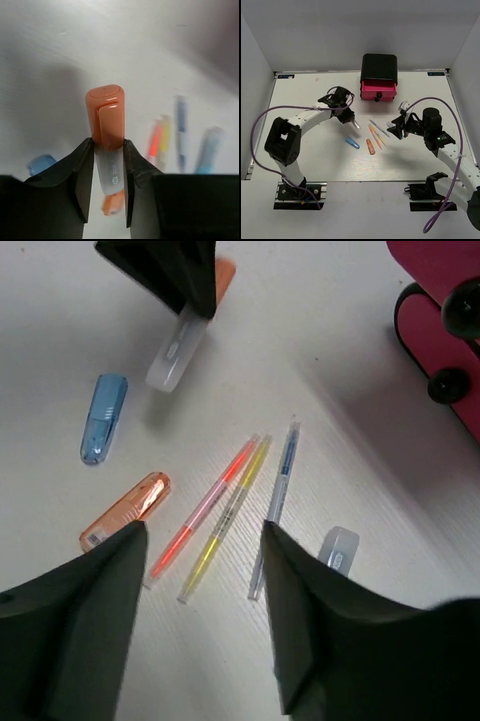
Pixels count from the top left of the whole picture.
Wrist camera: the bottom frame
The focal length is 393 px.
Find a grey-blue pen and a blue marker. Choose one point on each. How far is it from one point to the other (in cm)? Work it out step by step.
Grey-blue pen: at (276, 499), depth ≈ 31.7 cm
Blue marker: at (104, 418), depth ≈ 33.5 cm
Gap across the image ≈ 16.0 cm
Depth gap = 33.5 − 31.7 = 1.8 cm
Total distance = √(gap across the image² + depth gap²) = √(16.0² + 1.8²) = 16.1 cm
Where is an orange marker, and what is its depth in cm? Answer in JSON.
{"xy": [128, 509], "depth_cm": 30.6}
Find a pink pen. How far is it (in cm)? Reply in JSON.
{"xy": [205, 502], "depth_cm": 31.5}
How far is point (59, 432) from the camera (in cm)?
34.4
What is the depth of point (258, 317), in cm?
39.1
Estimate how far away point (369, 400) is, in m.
0.355
